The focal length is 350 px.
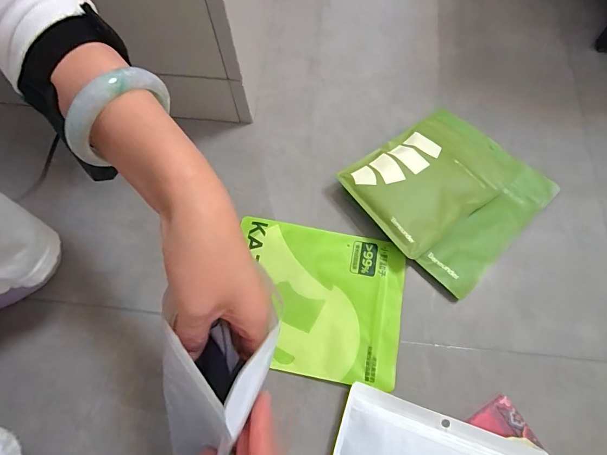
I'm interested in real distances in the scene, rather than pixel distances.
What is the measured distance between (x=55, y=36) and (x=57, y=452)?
1.303 ft

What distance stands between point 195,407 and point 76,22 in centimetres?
24.3

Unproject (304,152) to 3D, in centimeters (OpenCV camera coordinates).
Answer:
(0.1, -10.6, 49.4)

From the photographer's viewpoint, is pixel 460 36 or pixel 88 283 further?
pixel 460 36

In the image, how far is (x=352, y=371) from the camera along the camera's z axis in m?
0.384

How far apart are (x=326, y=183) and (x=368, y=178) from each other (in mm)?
59

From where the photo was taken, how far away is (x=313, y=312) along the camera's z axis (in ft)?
1.354

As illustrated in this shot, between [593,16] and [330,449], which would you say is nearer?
[330,449]

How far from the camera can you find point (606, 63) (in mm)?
544

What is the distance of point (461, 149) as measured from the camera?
0.467 m

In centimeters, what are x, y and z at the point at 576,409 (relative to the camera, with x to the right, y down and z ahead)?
(29.2, 19.5, 37.8)

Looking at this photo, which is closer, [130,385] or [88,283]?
[130,385]

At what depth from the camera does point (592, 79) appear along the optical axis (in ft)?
1.761

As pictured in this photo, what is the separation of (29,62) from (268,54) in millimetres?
408

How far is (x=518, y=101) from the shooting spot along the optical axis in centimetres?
52.8

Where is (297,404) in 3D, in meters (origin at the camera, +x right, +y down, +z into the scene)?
(-0.006, 0.192, 0.382)

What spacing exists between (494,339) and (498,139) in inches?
10.98

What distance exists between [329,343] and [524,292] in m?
0.246

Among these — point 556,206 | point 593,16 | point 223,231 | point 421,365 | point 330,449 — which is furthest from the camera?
point 593,16

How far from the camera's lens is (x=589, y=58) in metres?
0.555

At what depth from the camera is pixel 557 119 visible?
0.516 meters

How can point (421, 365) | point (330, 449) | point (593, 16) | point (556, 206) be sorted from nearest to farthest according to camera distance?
point (330, 449) < point (421, 365) < point (556, 206) < point (593, 16)

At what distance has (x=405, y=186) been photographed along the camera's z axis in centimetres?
43.9
